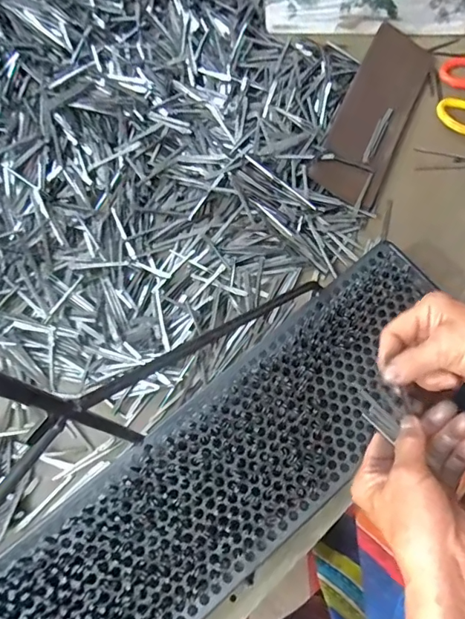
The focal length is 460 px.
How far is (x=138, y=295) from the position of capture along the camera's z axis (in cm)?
52.3

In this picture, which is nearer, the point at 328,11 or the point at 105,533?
the point at 105,533

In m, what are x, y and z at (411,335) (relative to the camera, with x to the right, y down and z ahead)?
(0.147, 0.023, 0.360)

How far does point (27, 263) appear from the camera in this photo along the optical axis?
1.751 ft

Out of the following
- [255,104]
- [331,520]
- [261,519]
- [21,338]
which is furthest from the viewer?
[255,104]

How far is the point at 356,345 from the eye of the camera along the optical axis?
420 mm

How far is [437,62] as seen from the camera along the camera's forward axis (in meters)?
0.614

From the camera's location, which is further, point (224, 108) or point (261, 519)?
point (224, 108)

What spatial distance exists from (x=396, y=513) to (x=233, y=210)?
0.380 meters

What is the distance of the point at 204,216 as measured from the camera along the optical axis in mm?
564

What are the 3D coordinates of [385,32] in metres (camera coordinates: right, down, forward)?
(0.210, -0.367, 0.624)

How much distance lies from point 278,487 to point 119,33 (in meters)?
0.636

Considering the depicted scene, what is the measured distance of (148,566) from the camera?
0.369 meters

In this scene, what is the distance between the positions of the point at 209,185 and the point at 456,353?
35.2cm

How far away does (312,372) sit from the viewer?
0.415m

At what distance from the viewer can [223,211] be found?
560mm

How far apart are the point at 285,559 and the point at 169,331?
0.252 meters

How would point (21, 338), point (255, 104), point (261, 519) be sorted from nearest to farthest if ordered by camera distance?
point (261, 519)
point (21, 338)
point (255, 104)

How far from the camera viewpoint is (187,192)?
22.43 inches

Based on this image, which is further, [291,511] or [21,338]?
[21,338]

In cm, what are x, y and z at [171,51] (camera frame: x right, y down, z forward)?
(-7.6, -34.3, 65.8)

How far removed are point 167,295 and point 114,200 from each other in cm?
13.7

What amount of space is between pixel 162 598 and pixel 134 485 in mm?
90
